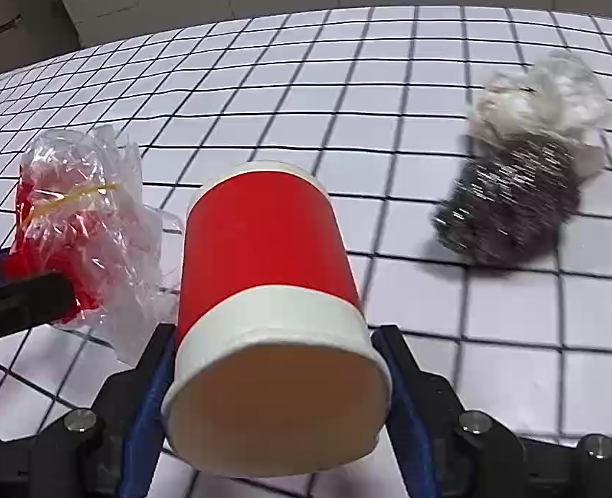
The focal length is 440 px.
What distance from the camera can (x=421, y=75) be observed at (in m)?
0.30

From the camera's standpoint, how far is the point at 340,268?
0.11m

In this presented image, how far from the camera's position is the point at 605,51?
0.28 m

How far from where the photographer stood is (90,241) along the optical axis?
0.15 m

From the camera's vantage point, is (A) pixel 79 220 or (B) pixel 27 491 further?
(A) pixel 79 220

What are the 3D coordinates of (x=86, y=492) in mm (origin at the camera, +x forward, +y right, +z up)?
(61, -37, -43)

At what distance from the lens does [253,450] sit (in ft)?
0.32

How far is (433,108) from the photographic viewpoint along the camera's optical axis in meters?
0.27

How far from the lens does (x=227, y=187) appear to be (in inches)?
5.15

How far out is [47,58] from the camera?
1.78 metres

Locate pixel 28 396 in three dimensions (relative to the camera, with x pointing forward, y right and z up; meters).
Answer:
(0.192, -0.145, -0.081)

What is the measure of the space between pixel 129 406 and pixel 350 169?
19.7cm

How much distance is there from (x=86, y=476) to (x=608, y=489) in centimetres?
9.5

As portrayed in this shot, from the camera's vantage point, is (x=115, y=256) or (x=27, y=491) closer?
(x=27, y=491)

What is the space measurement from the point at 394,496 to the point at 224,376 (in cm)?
9.8

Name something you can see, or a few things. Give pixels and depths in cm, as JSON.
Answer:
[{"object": "red paper cup", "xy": [270, 294], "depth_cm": 9.3}]

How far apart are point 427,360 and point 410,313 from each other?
23mm

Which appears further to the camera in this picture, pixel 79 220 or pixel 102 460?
pixel 79 220
